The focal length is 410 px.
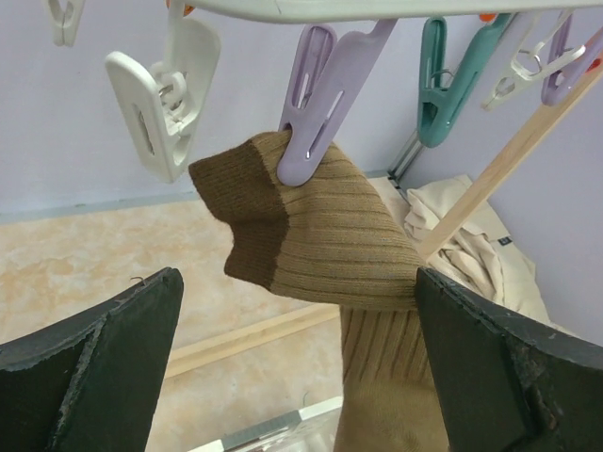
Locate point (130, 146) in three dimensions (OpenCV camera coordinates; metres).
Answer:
(-0.236, -0.110, 0.556)

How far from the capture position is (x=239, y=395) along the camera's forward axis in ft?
1.54

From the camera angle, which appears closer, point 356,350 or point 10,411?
point 10,411

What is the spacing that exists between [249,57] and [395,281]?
482 mm

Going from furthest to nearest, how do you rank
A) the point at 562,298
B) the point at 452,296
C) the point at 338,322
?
the point at 562,298 > the point at 338,322 > the point at 452,296

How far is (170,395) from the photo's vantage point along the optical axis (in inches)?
17.38

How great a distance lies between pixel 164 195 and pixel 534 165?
0.64m

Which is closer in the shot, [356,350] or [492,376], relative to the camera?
[492,376]

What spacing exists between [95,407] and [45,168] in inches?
20.98

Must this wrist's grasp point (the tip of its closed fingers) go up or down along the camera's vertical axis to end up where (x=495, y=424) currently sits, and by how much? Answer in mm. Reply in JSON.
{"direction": "down", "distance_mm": 24}

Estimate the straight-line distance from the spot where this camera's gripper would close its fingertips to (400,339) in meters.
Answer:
0.05

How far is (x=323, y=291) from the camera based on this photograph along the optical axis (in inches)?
5.87

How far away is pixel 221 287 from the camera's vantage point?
55.5cm

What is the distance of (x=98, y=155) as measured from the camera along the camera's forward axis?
0.54 meters

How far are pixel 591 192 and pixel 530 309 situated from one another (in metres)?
0.21

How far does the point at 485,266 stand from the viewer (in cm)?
70.3

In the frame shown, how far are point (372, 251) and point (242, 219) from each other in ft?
0.17

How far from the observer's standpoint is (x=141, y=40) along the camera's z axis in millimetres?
456

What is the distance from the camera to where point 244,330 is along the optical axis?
521 mm

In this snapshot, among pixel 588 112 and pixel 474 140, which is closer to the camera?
pixel 588 112

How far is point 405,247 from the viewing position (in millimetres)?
149

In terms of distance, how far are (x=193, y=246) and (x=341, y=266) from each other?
47.0 centimetres

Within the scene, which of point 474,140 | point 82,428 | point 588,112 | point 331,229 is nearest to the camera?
point 82,428

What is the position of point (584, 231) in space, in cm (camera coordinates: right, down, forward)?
(46.9, 0.9, 67.3)

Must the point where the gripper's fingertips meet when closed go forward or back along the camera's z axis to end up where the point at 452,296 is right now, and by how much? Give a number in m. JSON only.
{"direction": "back", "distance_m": 0.035}

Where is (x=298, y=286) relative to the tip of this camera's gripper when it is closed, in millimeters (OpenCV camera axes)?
(0, 3, 3)

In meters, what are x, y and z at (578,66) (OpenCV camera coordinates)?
(0.173, -0.100, 0.254)
